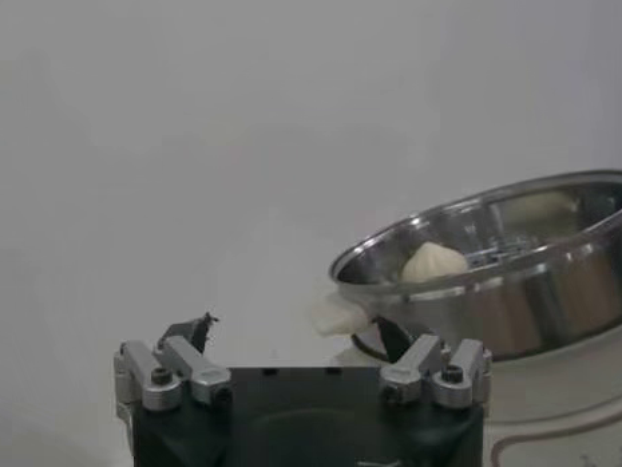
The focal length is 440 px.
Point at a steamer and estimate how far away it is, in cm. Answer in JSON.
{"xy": [538, 283], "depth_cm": 31.7}
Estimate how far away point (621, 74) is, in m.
0.761
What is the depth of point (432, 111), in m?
0.722
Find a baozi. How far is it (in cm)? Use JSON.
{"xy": [434, 261], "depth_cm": 48.8}
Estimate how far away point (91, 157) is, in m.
0.673
